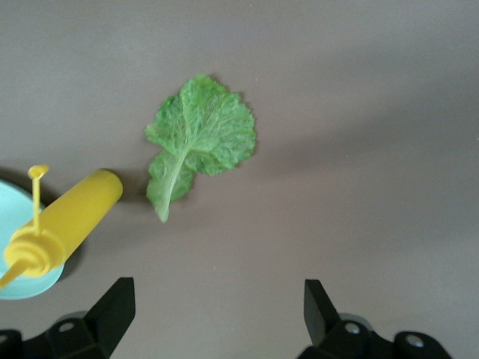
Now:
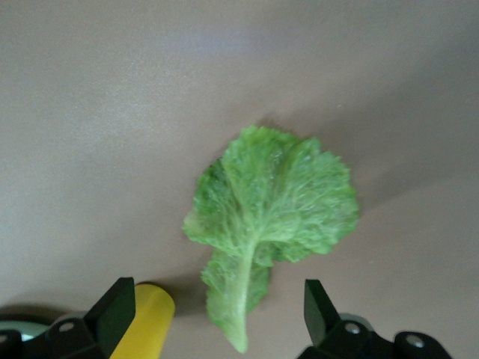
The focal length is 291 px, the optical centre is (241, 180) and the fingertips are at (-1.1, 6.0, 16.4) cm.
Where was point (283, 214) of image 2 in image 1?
[209, 135]
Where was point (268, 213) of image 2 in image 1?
[200, 132]
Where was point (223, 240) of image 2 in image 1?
[169, 143]
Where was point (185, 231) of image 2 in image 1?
[146, 132]
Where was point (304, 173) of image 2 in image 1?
[227, 112]
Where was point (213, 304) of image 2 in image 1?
[152, 186]
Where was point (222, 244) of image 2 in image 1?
[168, 145]
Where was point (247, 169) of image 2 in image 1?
[194, 99]
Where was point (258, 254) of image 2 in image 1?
[188, 160]
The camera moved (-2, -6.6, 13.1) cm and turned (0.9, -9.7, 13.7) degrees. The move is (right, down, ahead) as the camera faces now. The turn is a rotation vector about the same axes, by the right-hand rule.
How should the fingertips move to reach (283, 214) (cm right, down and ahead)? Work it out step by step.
Match in image 1: (209, 135)
Lens distortion: small
With the camera's turn undone = (209, 135) rotated by (-0.9, 9.7, -13.7) degrees = (249, 143)
Shift in y = 143 − 214 = -71 px
Pixels from centre = 143 − 180 = -37 px
Depth = (focal length × move down − pixels from centre × move ahead) ÷ shift = (291 × (-6.6) − (-37) × 13.1) ÷ (-71) = (-1920.6 − (-484.7)) ÷ (-71) = -1435.9 ÷ (-71) = 20.2 cm
Right of the camera = (x − centre x) × depth ÷ focal length = (283 − 241) × 20.2 ÷ 291 = 2.9 cm
Down from the camera = (y − centre y) × depth ÷ focal length = (214 − 180) × 20.2 ÷ 291 = 2.4 cm
Offset = (right, down, depth) − fingertips = (2.9, 2.4, 20.2) − (-1.1, 6.0, 16.4) = (4.0, -3.6, 3.8) cm
Between the fingers? no
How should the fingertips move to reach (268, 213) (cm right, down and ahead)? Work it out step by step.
Match in image 1: (200, 132)
Lens distortion: small
With the camera's turn undone = (200, 132) rotated by (-0.9, 9.7, -13.7) degrees = (240, 142)
Shift in y = 142 − 213 = -71 px
Pixels from centre = 142 − 180 = -38 px
Depth = (focal length × move down − pixels from centre × move ahead) ÷ shift = (291 × (-6.6) − (-38) × 13.1) ÷ (-71) = (-1920.6 − (-497.8)) ÷ (-71) = -1422.8 ÷ (-71) = 20.0 cm
Right of the camera = (x − centre x) × depth ÷ focal length = (268 − 241) × 20.0 ÷ 291 = 1.9 cm
Down from the camera = (y − centre y) × depth ÷ focal length = (213 − 180) × 20.0 ÷ 291 = 2.3 cm
Offset = (right, down, depth) − fingertips = (1.9, 2.3, 20.0) − (-1.1, 6.0, 16.4) = (3.0, -3.7, 3.6) cm
Between the fingers? no
